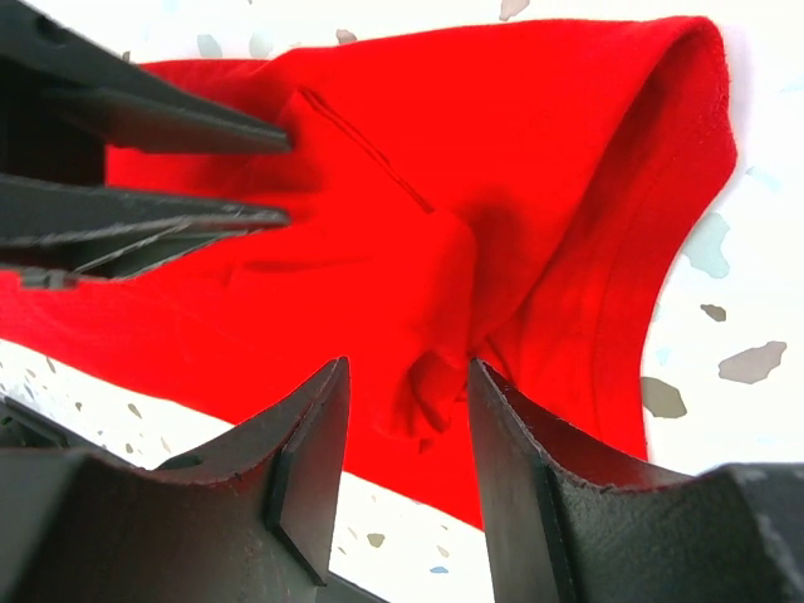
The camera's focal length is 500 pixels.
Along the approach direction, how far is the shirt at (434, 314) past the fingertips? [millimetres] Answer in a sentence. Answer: The shirt at (434, 314) is 24 millimetres ahead.
